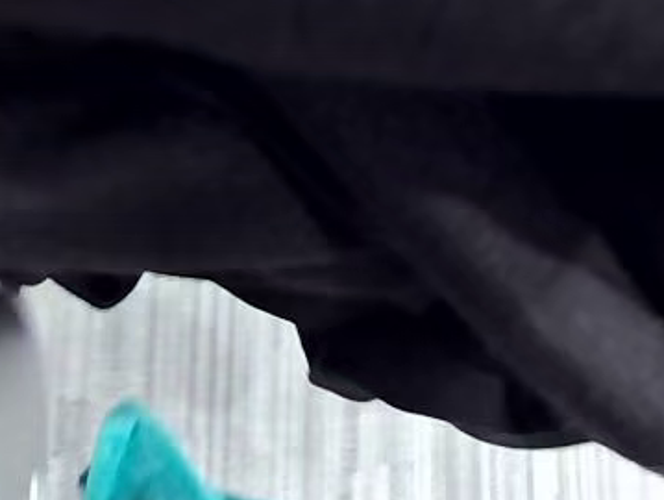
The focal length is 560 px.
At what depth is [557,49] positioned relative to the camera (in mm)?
53

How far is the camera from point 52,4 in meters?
0.057

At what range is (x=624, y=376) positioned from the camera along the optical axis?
0.067 meters

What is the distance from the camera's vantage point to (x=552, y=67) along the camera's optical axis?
5.4 centimetres

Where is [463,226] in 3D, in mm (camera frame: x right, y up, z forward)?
(16, 3, 65)

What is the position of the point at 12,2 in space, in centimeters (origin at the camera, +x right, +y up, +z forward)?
(-3.1, 2.4, 5.7)

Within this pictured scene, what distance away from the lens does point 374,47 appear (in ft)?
0.182

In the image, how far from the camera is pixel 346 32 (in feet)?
0.181

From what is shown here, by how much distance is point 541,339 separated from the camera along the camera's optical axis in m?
0.067

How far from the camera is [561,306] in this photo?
66 mm

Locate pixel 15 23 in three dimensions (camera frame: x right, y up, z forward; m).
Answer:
(-0.032, 0.023, 0.059)

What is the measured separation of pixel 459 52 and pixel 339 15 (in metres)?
0.013

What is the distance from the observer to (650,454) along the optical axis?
7.0 centimetres
